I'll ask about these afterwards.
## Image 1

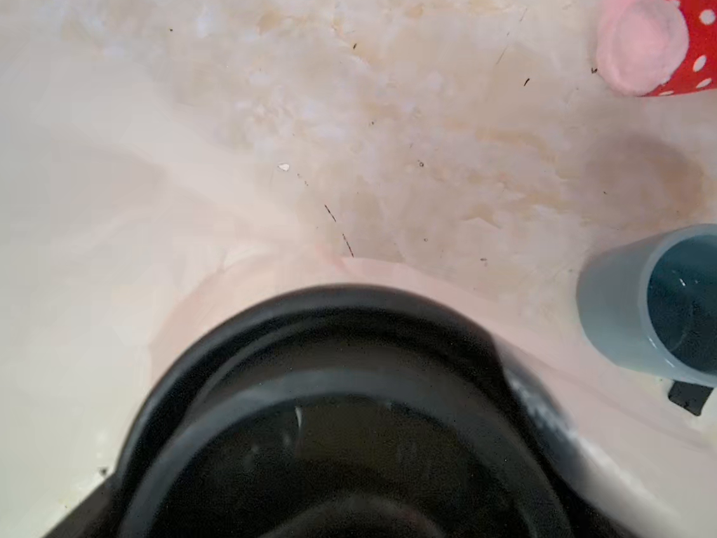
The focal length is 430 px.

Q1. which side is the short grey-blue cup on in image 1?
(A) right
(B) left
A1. (A) right

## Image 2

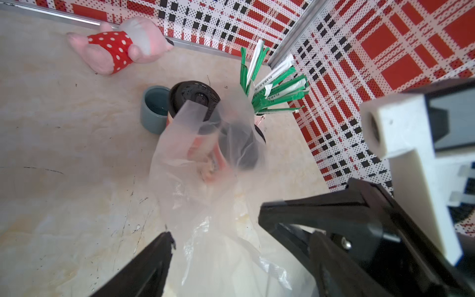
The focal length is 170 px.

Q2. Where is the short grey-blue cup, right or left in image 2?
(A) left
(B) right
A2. (A) left

